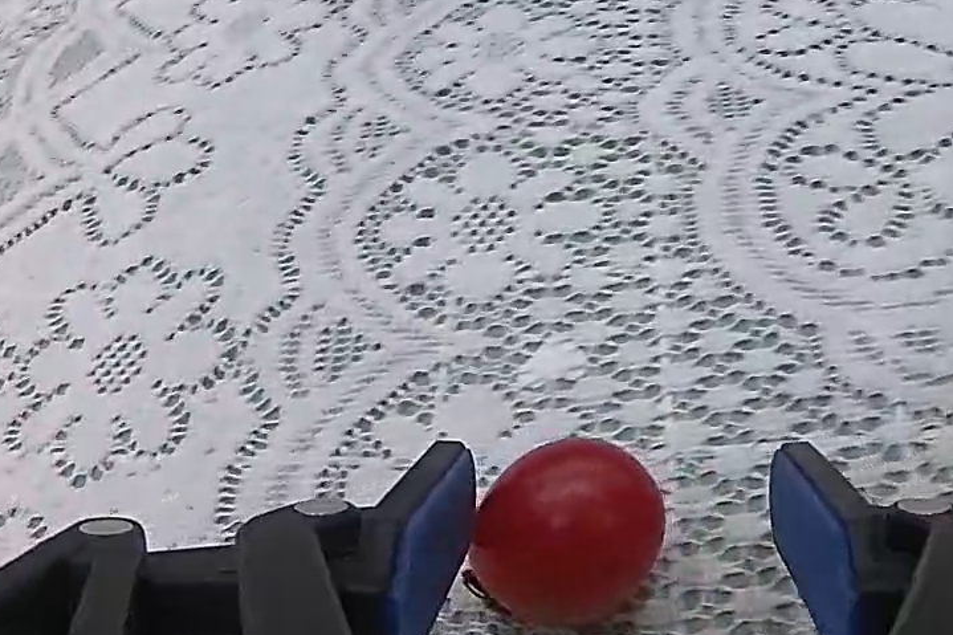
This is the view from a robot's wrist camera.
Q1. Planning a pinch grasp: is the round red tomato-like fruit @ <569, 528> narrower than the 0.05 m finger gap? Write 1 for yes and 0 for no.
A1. 1

